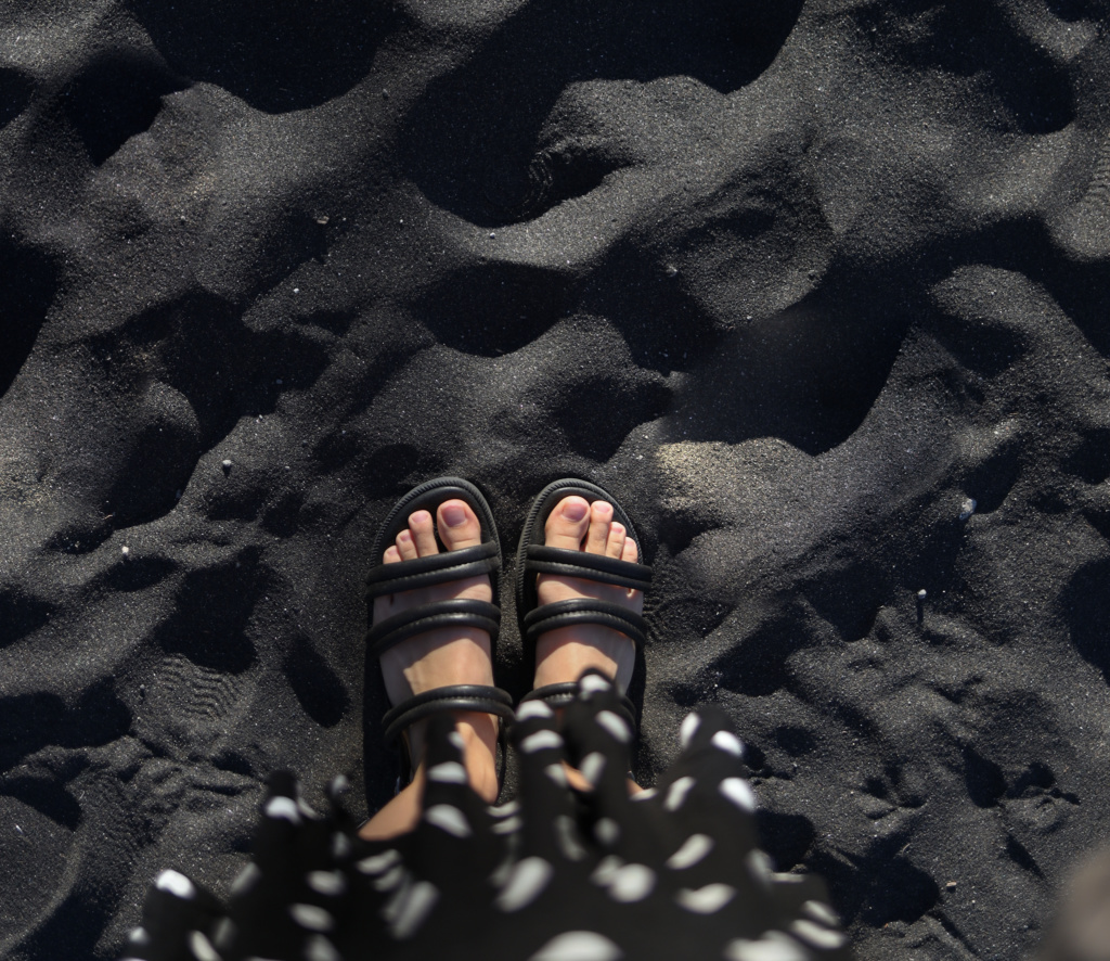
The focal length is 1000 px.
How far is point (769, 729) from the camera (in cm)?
77.4
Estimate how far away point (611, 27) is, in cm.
75.6
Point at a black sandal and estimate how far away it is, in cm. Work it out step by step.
Position in the image: (437, 610)
Edges: (407, 783), (437, 478)
Span in the image = sqrt((437 - 407)^2 + (783 - 478)^2) = 306 px
True span ≈ 23.5 cm
Depth = focal length * true span / span in the image = 1000 * 23.5 / 306 = 76.8 cm
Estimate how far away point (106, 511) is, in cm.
76.1
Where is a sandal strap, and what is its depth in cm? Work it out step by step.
Position in the image: (433, 569)
Edges: (366, 586), (498, 554)
Span in the image = sqrt((498 - 366)^2 + (586 - 554)^2) = 136 px
True span ≈ 10.3 cm
Depth = focal length * true span / span in the image = 1000 * 10.3 / 136 = 75.7 cm
